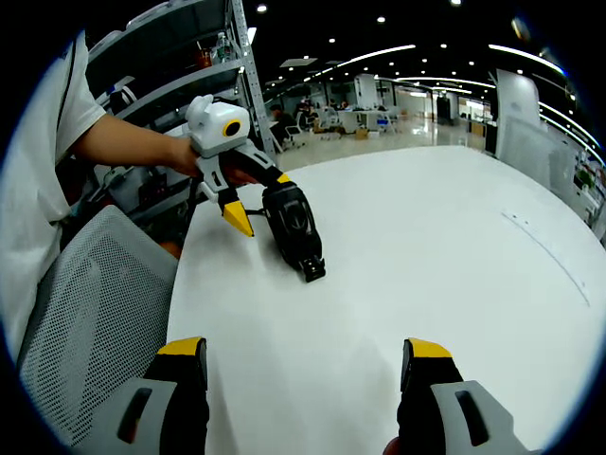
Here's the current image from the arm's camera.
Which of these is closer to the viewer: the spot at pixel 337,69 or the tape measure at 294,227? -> The tape measure at 294,227.
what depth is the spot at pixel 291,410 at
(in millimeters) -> 111 mm.
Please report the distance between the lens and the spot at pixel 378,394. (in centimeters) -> 11.0 cm.
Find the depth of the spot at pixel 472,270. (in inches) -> 7.0 in.
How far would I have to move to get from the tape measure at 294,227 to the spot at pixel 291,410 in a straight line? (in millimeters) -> 183 mm.
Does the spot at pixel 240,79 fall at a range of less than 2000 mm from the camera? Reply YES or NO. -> YES.
